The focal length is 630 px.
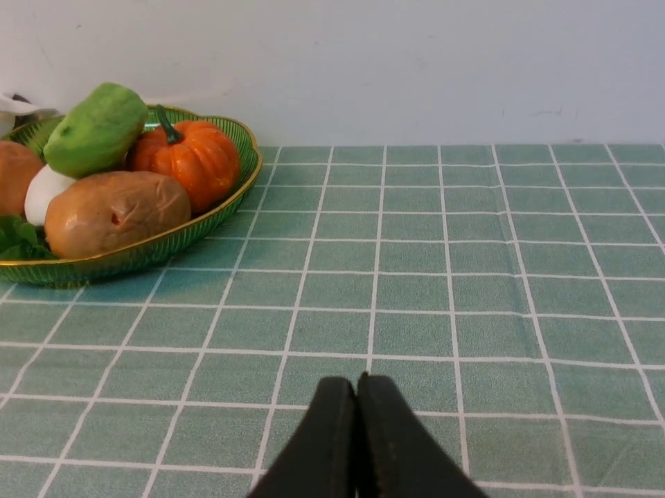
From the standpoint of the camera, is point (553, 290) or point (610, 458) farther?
point (553, 290)

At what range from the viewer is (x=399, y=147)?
56.2cm

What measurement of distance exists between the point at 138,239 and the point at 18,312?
0.284 feet

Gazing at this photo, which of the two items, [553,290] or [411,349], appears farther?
[553,290]

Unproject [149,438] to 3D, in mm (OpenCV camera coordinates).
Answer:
(-88, 91, 302)

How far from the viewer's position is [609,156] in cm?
52.1

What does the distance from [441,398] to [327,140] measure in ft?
1.047

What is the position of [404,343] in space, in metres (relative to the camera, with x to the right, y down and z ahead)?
(0.040, 0.052, 0.346)

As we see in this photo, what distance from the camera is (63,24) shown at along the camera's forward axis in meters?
0.540

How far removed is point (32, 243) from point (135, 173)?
82 millimetres

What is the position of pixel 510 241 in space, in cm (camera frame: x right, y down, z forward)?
(12.1, -0.5, 42.5)

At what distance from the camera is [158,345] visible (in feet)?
1.174

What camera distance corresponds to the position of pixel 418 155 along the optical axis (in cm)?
54.6

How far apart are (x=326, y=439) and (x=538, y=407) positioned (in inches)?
9.47

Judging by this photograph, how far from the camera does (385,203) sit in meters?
0.480

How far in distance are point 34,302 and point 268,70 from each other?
0.883 feet

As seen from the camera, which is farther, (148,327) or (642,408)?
(148,327)

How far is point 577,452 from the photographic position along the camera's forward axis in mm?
280

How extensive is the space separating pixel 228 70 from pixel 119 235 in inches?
8.62

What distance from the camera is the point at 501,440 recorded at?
0.288 m

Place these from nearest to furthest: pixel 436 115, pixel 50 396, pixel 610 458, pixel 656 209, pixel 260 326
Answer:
pixel 610 458
pixel 50 396
pixel 260 326
pixel 656 209
pixel 436 115

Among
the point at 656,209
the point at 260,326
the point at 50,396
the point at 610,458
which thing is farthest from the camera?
the point at 656,209

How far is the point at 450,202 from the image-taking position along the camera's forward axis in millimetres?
474
